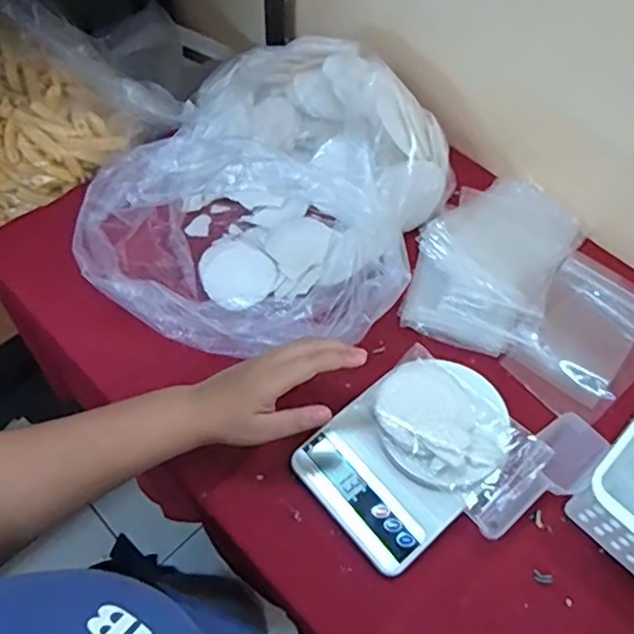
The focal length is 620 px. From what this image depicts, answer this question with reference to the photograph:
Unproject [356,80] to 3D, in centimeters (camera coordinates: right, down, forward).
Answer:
(4.1, -24.4, 63.5)

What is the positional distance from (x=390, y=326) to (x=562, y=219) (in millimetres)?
242

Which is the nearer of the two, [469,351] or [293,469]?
[293,469]

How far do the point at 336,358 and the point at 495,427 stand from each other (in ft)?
0.527

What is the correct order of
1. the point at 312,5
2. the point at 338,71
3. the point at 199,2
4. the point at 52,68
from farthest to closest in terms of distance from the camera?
the point at 199,2, the point at 312,5, the point at 52,68, the point at 338,71

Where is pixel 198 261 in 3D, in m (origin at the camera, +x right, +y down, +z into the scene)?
(-0.124, -0.058, 0.644)

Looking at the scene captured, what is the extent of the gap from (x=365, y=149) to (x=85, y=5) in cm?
59.0

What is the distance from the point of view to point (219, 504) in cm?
52.1

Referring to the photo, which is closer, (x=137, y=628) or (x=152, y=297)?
(x=137, y=628)

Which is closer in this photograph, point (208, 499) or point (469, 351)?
point (208, 499)

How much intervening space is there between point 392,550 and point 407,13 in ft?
2.232

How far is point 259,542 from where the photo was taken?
20.11 inches

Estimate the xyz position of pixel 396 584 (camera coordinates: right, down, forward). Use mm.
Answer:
(64, 215, 495)

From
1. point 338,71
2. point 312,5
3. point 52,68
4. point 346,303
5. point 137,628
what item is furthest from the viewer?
point 312,5

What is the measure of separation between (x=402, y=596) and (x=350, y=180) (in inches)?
14.14

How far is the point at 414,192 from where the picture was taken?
628 millimetres

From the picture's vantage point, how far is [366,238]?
59.8 centimetres

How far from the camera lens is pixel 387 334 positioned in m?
0.613

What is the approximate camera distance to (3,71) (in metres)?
0.746

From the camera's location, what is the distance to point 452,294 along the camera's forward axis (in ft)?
2.002

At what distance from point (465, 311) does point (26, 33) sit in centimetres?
59.6

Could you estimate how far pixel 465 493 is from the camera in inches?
19.76

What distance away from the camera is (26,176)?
70.7cm
